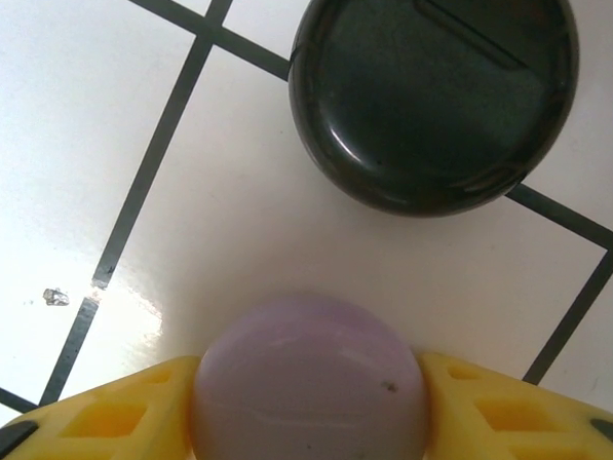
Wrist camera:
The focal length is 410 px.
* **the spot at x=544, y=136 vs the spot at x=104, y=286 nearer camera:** The spot at x=544, y=136.
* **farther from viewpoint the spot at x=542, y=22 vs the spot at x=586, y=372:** The spot at x=586, y=372.
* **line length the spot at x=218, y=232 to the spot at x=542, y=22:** 7.1 centimeters.
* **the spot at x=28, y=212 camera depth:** 9.0 centimeters.
